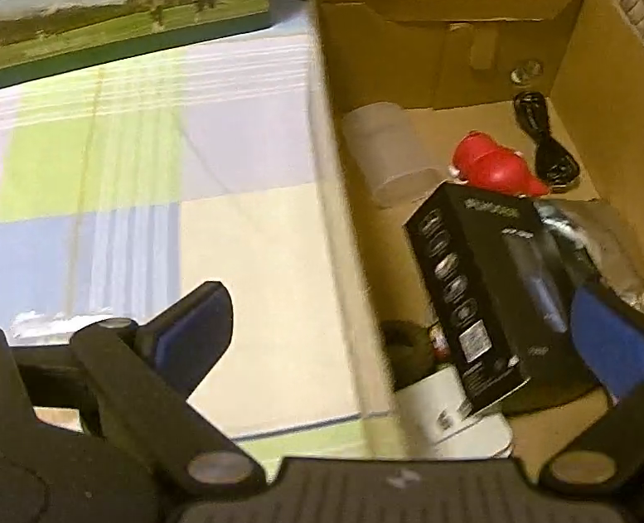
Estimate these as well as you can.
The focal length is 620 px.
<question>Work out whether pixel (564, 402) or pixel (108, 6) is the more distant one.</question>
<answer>pixel (108, 6)</answer>
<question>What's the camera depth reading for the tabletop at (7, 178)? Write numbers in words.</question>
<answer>forty-three centimetres</answer>
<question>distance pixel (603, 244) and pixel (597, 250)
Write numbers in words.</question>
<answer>one centimetre</answer>
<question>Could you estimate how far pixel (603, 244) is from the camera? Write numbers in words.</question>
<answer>thirty-five centimetres</answer>
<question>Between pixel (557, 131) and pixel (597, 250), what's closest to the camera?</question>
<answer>pixel (597, 250)</answer>
